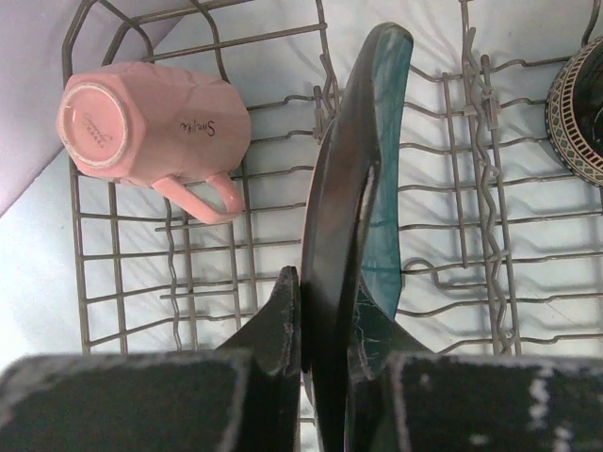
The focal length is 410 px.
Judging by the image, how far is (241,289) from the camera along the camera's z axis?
13.63 inches

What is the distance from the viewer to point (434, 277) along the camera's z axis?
0.303 m

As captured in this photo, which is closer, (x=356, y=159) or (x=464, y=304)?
(x=356, y=159)

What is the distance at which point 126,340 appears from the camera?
1.208 ft

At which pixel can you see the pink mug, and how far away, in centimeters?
(158, 121), 23.8 centimeters

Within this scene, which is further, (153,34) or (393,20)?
(153,34)

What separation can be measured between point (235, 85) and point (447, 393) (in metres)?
0.351

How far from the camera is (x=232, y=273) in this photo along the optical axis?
34.3 centimetres

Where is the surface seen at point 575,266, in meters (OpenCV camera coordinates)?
(0.200, 0.030, 0.278)

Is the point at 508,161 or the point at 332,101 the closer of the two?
the point at 508,161

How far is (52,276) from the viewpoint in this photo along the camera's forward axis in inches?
15.69

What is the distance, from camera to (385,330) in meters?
0.086

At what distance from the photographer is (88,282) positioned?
0.388 m

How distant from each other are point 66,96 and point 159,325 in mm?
206

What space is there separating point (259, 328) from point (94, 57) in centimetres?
32.3

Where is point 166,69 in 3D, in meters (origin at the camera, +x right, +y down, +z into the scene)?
(-0.087, -0.102, 0.269)

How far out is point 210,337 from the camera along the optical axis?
35.3 centimetres

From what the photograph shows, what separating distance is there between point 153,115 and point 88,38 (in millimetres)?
146
